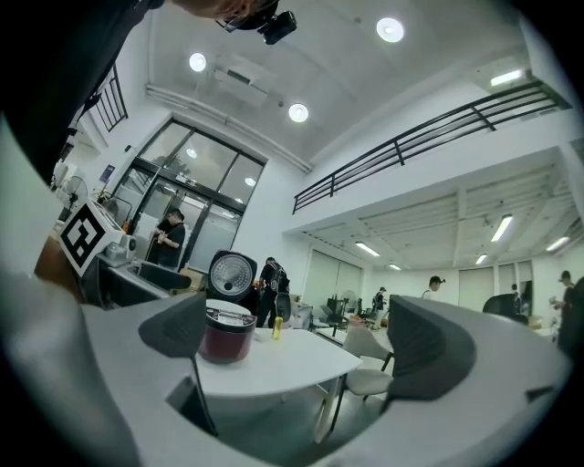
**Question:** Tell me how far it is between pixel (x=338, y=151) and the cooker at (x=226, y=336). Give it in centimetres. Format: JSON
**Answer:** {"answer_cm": 429.1}

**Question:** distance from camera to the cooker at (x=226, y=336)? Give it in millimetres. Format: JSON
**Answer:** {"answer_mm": 363}

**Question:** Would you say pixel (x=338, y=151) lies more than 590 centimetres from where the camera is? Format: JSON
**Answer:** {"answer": false}

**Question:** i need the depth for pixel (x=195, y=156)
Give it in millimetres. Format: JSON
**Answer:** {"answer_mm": 3221}

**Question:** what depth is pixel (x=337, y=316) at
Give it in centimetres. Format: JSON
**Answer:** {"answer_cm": 357.5}

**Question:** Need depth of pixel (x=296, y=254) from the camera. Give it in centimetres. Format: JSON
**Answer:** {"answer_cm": 410.3}

